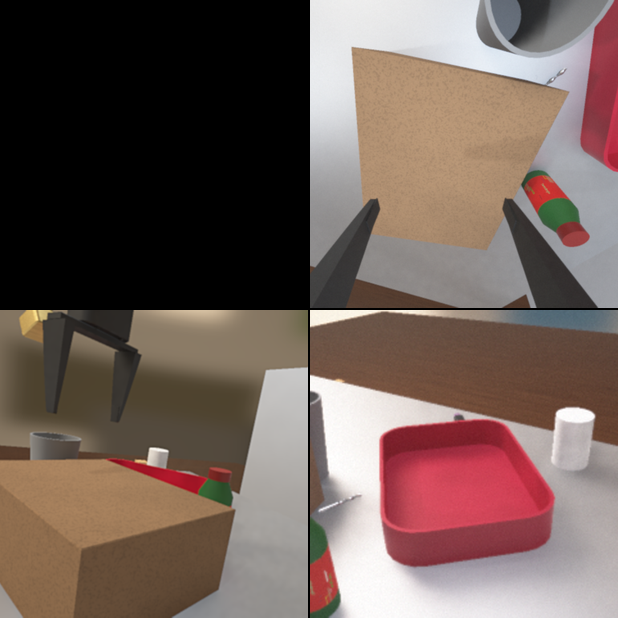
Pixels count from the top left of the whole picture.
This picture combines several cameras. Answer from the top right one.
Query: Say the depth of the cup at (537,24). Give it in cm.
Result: The cup at (537,24) sits about 16 cm away.
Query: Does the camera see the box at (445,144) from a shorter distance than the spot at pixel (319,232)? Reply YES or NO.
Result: YES
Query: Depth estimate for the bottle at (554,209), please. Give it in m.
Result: About 0.24 m.
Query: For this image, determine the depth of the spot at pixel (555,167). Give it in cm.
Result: Depth: 30 cm.
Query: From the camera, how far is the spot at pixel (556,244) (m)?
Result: Looks like 0.41 m.
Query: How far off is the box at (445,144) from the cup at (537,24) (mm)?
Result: Approximately 137 mm.
